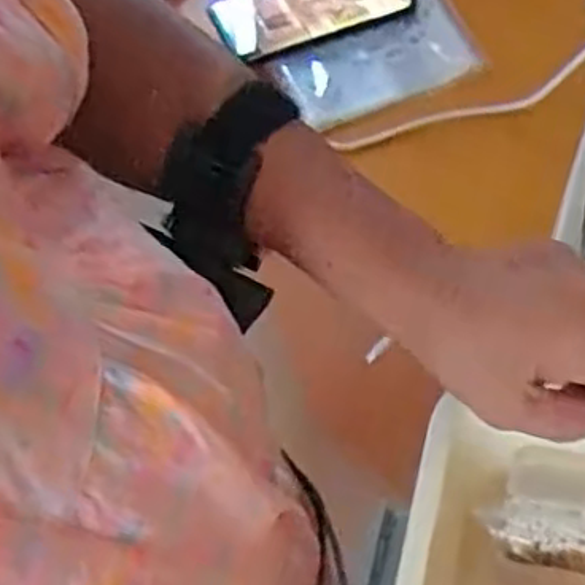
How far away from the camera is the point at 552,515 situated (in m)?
0.472

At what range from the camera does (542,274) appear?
0.358m

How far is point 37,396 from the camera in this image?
25.4 centimetres

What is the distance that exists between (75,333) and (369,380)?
410 mm

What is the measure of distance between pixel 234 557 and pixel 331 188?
15.2 centimetres

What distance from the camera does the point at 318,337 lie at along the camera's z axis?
657mm

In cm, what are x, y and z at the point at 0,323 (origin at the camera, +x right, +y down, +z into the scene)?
(-7.3, 0.8, 24.9)

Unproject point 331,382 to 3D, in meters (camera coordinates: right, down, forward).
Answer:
(0.029, 0.065, 0.667)

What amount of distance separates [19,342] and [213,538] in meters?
0.110

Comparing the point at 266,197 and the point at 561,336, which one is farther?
the point at 266,197

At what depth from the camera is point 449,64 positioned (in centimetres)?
74.8

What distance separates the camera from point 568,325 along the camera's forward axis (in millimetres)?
345

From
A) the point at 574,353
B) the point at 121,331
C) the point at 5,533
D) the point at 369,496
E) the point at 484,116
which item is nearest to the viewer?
the point at 5,533

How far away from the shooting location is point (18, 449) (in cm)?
24.8

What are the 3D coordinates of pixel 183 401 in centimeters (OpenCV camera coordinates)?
(-3.3, 3.4, 29.8)

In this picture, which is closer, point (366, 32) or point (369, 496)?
point (369, 496)

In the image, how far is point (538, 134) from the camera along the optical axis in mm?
723

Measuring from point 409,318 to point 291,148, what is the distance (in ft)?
0.287

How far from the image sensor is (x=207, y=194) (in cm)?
41.4

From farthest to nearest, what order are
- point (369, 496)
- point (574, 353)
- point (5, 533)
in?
point (369, 496)
point (574, 353)
point (5, 533)

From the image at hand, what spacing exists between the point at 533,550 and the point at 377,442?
199 mm

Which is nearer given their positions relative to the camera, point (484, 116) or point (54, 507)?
point (54, 507)
